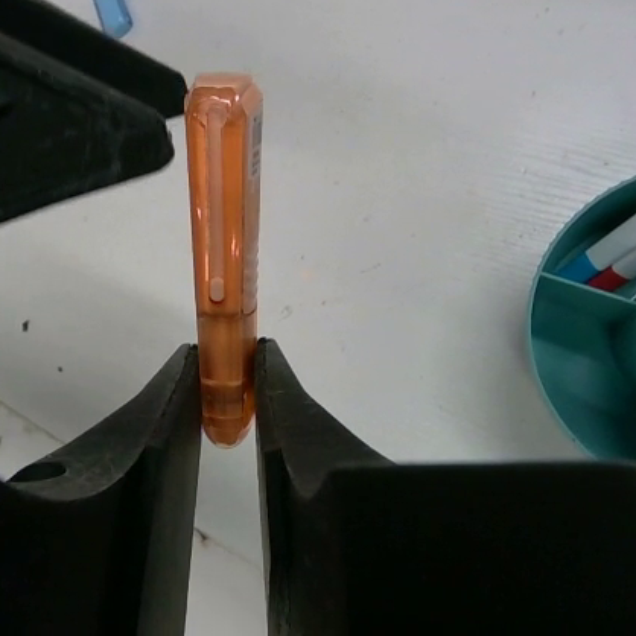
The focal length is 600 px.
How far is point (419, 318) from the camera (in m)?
0.380
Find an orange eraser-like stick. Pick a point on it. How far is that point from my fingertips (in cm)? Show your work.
Where the fingertips would meet: at (229, 353), depth ≈ 14.9 cm
Orange eraser-like stick: at (222, 209), depth ≈ 11.3 cm
Ahead = object depth - fingertip depth = 11.3 - 14.9 = -3.6 cm
Right of the fingertips ≈ 0.0 cm
Down from the fingertips ≈ -3.2 cm
Straight-line distance = sqrt(ahead^2 + right^2 + down^2) = sqrt((-3.6)^2 + 0.0^2 + (-3.2)^2) = 4.8 cm
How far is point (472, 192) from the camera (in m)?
0.383
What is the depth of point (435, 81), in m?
0.407
